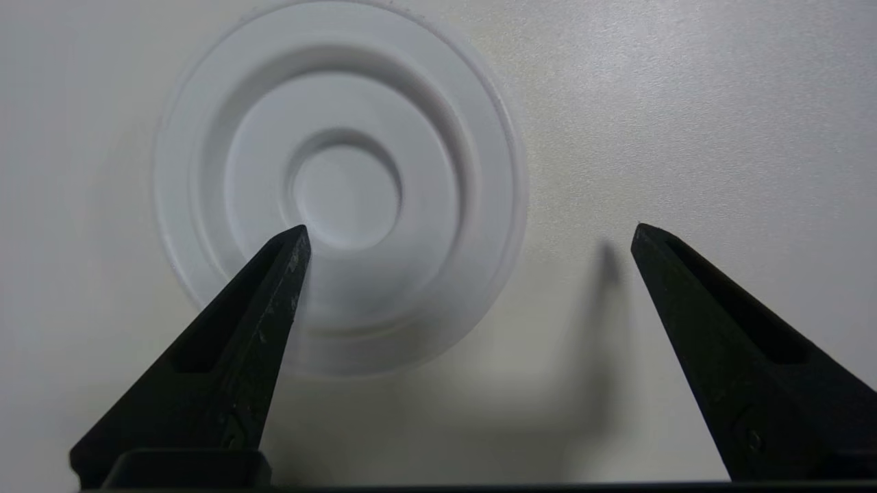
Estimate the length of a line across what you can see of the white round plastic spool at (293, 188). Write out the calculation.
Real span ~ 10.2 cm
Endpoints: (155, 188), (525, 188)
Span in the image = 525 - 155 = 370 px
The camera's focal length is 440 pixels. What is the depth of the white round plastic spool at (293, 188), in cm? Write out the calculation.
Distance from the camera = focal length * real span / span in the image = 440 * 10.2 / 370 = 12.1 cm
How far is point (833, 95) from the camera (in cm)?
12.7
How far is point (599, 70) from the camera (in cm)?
13.5
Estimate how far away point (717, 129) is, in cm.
13.3
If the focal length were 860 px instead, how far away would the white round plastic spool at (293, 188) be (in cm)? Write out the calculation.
Distance from the camera = focal length * real span / span in the image = 860 * 10.2 / 370 = 23.7 cm
